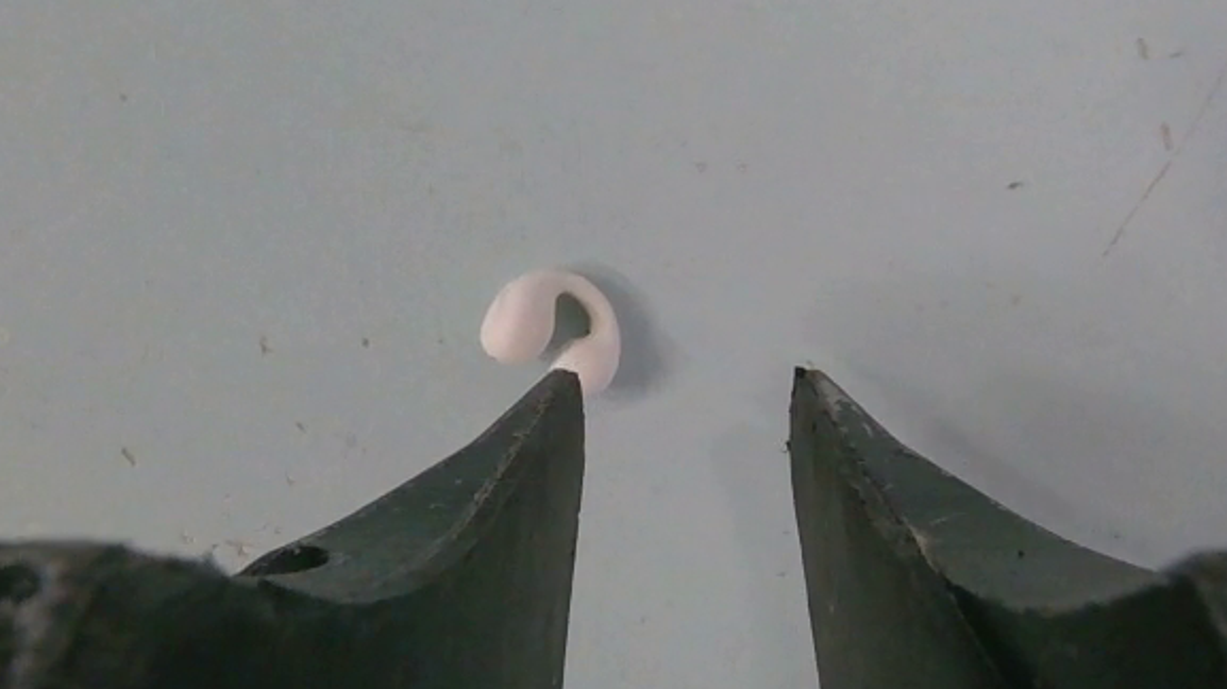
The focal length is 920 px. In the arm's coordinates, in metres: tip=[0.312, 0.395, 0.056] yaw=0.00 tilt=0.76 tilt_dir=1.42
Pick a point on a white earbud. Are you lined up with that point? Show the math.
White earbud: pixel (519, 313)
Spot straight below the gripper: (657, 339)
Offset right in the picture ≈ -0.028 m
Offset up in the picture ≈ 0.007 m
Picture right, in the arm's axes = (cos(yaw), sin(yaw)) = (cos(0.00), sin(0.00)) = (1.000, 0.000)
Picture up, in the arm's axes = (-sin(yaw), cos(yaw)) = (0.000, 1.000)
Move = offset right * picture right + offset up * picture up = -0.028 * (1.000, 0.000) + 0.007 * (0.000, 1.000) = (-0.028, 0.007) m
Target = tip + move = (0.312, 0.395) + (-0.028, 0.007) = (0.284, 0.402) m
Distance to move = sqrt((-0.028)^2 + 0.007^2) = 0.029 m
Lined up (within 0.02 m)? 0.029 >= 0.02, so no
